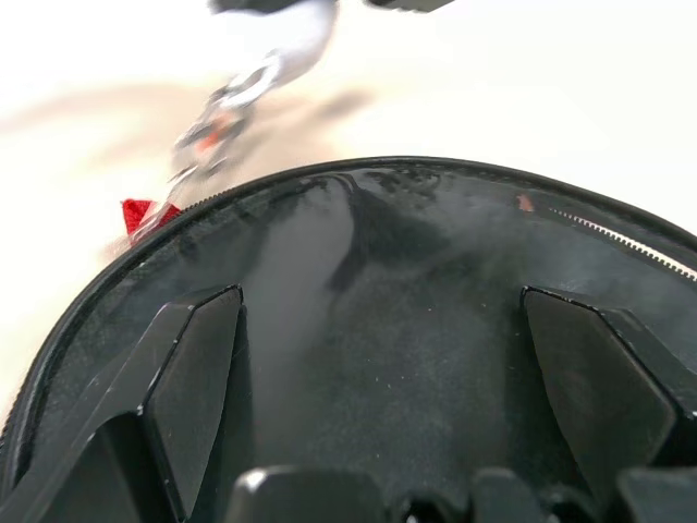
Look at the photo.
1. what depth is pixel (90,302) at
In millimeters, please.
I'd say 103 mm.
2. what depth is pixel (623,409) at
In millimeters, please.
The camera is 67 mm from pixel (623,409).
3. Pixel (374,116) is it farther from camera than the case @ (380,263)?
Yes.
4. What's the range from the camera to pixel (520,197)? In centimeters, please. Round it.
That's 13 cm.
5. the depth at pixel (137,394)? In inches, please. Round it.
The camera is 2 in from pixel (137,394).
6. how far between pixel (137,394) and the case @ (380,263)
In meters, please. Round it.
The distance is about 0.07 m.
